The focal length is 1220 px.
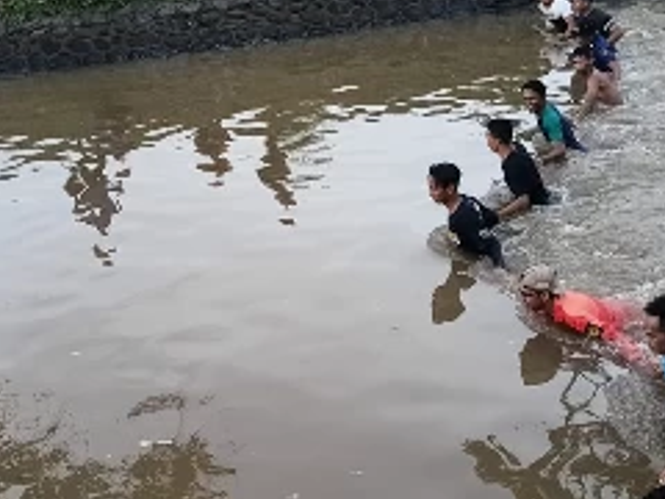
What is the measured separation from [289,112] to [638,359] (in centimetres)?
890

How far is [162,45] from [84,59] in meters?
1.35

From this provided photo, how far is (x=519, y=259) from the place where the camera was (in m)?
10.4

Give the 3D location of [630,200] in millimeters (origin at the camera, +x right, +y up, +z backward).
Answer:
(2704, 430, -11235)

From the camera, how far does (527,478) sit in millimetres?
6856

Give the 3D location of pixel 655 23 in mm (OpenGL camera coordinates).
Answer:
(5030, 3500, -19523)

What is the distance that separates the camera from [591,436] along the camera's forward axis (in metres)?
7.35

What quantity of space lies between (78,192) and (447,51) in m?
8.16

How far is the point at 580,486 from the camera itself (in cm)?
676

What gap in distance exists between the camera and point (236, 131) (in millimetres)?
15484

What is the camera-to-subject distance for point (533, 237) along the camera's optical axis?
10.8m

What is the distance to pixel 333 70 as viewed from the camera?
18.8 m

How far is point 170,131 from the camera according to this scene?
15807 mm

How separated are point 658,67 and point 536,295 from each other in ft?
27.1

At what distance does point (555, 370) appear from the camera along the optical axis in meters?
8.26

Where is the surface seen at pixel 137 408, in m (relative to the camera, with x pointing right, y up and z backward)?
(-1.30, -1.06, -7.96)
